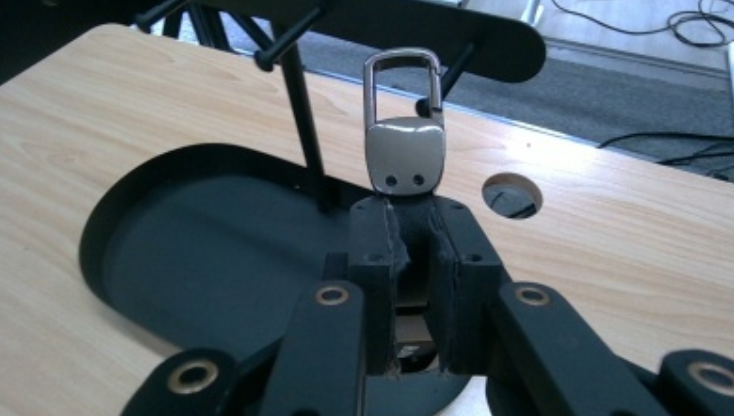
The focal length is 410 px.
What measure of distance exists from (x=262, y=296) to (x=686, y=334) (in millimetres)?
287

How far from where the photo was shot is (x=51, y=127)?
16.10 inches

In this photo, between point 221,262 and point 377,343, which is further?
point 221,262

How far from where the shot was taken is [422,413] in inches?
9.54

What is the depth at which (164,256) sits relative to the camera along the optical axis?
0.312m

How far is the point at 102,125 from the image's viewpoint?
40.8cm

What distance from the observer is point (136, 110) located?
421 millimetres

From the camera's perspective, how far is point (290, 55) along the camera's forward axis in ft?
0.690

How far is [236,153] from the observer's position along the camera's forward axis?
13.43 inches

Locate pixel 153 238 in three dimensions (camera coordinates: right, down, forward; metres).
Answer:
(-0.168, 0.024, 0.323)

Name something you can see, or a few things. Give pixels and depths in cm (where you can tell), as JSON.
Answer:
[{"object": "silver metal key clasp", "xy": [403, 151], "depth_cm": 11.0}, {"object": "rack bar", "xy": [379, 19]}]

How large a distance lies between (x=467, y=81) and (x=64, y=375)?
1462 mm

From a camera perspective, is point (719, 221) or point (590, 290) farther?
point (719, 221)

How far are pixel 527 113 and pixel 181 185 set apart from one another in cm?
127.8

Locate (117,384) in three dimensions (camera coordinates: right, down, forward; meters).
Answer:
(-0.158, 0.112, 0.259)

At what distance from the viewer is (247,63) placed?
46.6 cm

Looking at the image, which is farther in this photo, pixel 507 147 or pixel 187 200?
pixel 507 147

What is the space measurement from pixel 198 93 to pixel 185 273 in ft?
0.725
